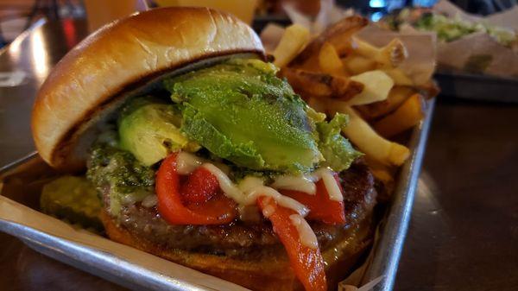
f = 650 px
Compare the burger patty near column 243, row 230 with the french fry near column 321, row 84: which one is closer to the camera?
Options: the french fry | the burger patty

the burger patty

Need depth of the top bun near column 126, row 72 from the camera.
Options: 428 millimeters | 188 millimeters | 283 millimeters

283 millimeters

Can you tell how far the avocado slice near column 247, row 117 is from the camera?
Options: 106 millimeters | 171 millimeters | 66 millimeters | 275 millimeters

275 millimeters

